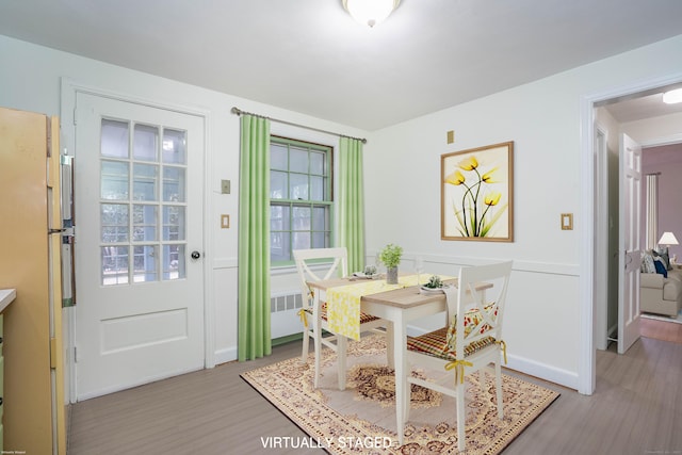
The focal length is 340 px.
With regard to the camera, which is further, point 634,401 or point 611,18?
point 634,401

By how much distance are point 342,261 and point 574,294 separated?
1.88m

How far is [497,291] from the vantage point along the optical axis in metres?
3.05

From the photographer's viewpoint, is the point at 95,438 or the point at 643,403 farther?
the point at 643,403

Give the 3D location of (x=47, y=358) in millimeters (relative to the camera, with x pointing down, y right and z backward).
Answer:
(607, -1360, -1568)

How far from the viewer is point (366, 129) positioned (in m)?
4.15

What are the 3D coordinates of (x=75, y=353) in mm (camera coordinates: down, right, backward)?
(878, -1855, -2363)

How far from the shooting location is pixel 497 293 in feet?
10.1

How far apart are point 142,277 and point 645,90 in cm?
386

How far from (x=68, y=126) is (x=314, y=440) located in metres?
2.61

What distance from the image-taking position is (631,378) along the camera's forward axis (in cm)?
271

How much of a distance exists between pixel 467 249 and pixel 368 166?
1.63 metres

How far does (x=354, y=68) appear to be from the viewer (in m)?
2.56

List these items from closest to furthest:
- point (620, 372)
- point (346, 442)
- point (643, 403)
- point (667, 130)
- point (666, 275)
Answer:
point (346, 442), point (643, 403), point (620, 372), point (667, 130), point (666, 275)

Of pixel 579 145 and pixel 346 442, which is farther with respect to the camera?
pixel 579 145

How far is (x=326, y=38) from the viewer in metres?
2.14

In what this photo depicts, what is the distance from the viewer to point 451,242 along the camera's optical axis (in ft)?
11.2

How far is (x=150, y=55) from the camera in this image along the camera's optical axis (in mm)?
2375

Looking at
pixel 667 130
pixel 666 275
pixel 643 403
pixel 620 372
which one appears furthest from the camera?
pixel 666 275

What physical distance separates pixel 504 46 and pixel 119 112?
9.08ft

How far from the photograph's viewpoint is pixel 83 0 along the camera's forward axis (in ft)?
5.88

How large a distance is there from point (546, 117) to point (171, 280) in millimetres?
3318

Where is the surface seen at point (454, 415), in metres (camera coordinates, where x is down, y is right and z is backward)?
(1.21, 0.73, -2.18)
